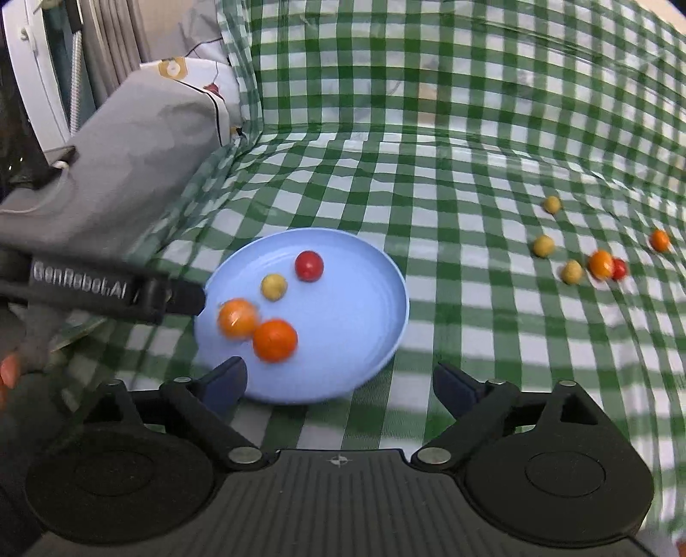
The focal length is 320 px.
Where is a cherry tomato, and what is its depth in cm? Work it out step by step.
Pixel: (308, 264)
Opposite edges: (309, 250), (309, 281)
Apparent size = 281 − 250 = 31 px
True size ≈ 3.1 cm
Distance from the camera = focal length × true size / apparent size = 320 × 3.1 / 31 = 32.0 cm
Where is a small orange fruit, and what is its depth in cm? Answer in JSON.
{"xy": [601, 265], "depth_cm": 30.2}
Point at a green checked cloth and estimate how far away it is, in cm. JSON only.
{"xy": [418, 128], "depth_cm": 53.6}
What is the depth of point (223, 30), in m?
0.44
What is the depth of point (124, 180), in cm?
32.9
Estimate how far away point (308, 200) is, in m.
0.42
